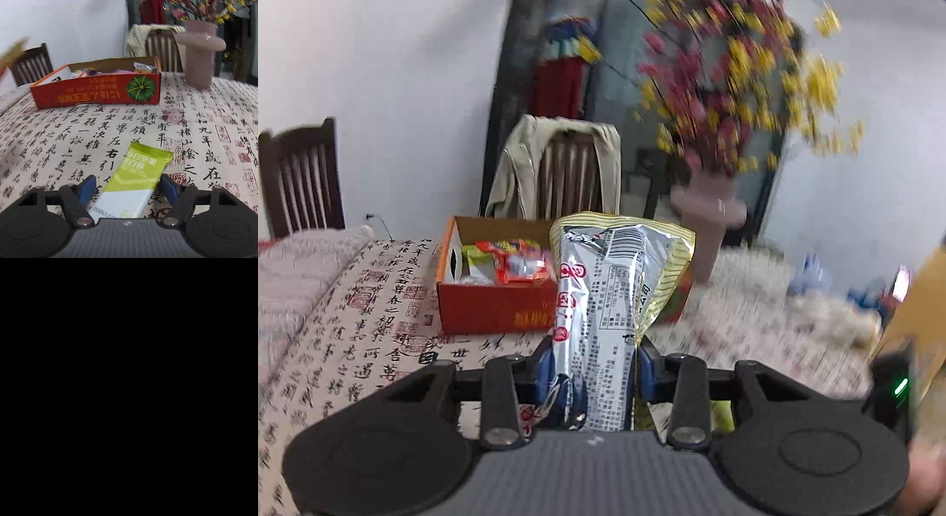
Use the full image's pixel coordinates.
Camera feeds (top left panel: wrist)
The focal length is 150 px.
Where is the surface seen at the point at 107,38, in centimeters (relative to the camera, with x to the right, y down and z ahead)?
(-24.6, -107.9, 149.4)

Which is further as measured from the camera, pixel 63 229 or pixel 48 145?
pixel 48 145

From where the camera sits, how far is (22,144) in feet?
0.77

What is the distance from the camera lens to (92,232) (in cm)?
4.5

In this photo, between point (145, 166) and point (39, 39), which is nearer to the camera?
point (145, 166)

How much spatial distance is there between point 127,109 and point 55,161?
0.555 ft

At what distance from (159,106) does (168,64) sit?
0.96 metres

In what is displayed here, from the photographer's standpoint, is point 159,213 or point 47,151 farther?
point 47,151

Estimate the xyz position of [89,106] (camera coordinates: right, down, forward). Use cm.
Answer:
(-8.8, -5.0, 31.9)

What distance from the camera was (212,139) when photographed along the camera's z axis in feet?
0.68

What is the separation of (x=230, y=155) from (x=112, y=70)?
1.429ft

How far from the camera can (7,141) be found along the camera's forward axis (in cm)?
24.7

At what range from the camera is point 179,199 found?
7.2 centimetres

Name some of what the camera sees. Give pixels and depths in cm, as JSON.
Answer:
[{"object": "calligraphy tablecloth", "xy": [48, 139], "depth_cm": 23.8}, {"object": "pink vase", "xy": [200, 53], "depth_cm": 32.2}]

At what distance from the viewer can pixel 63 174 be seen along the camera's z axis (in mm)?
175

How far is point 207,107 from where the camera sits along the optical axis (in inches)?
11.37

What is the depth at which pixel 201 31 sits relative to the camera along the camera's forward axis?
0.29m

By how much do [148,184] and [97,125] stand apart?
6.46 inches
